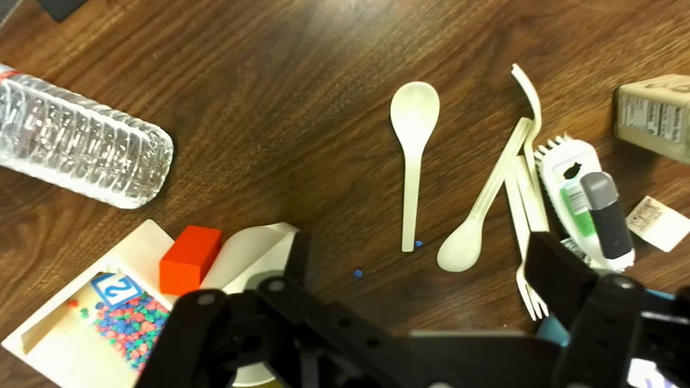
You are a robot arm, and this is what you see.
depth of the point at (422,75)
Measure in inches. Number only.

11.7

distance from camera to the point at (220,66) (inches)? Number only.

11.5

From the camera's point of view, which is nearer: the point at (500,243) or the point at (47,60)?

point at (47,60)

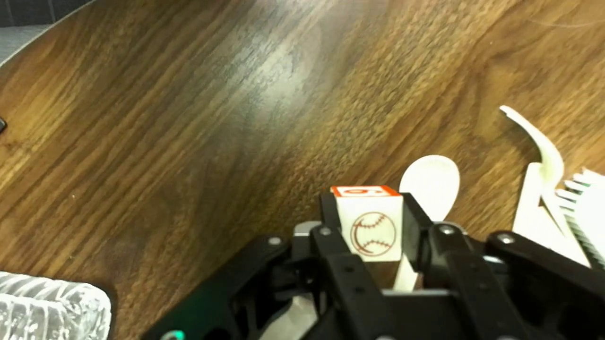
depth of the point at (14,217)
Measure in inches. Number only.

8.0

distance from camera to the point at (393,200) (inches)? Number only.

6.3

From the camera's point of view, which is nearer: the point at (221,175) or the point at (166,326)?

point at (166,326)

